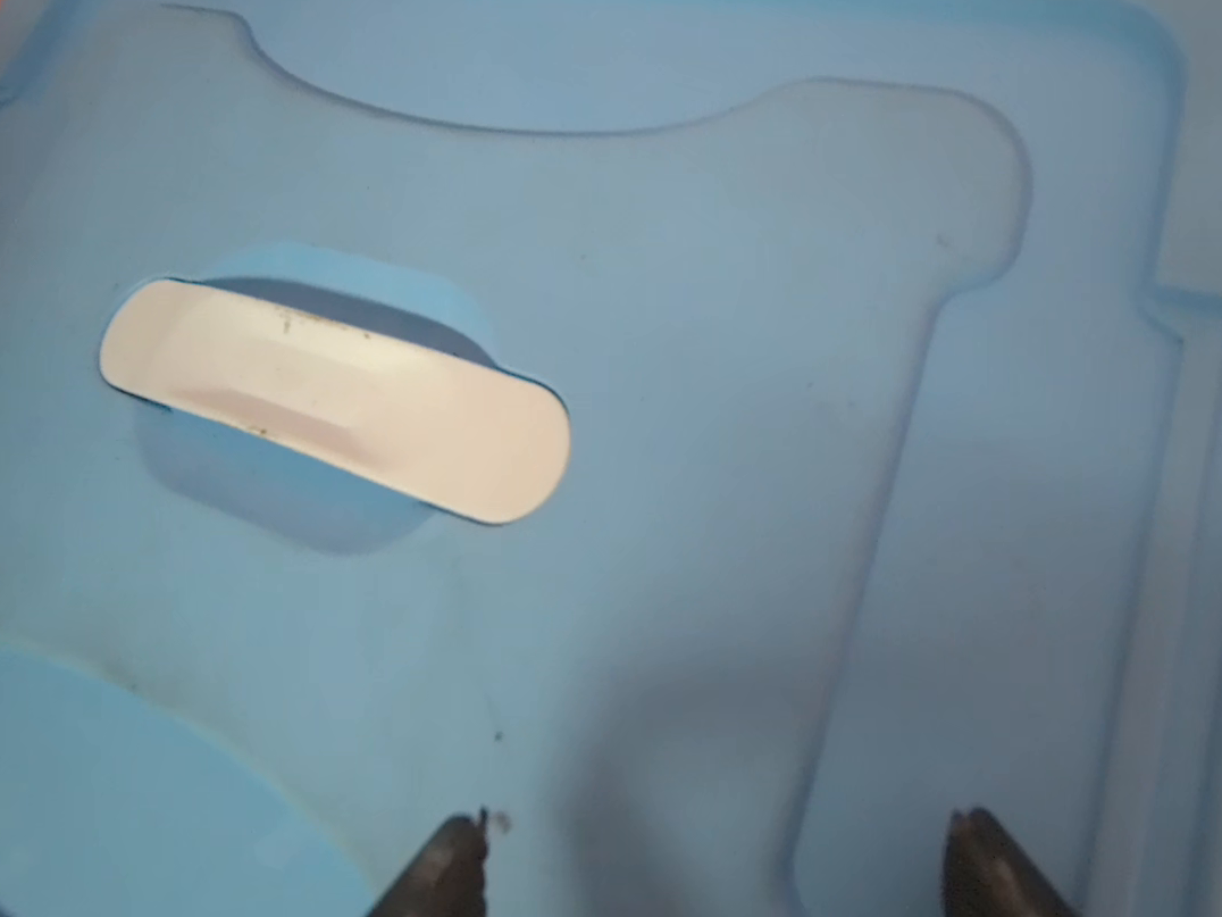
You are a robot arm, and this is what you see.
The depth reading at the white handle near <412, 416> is 137 mm.
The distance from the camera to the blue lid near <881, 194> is 131 mm.
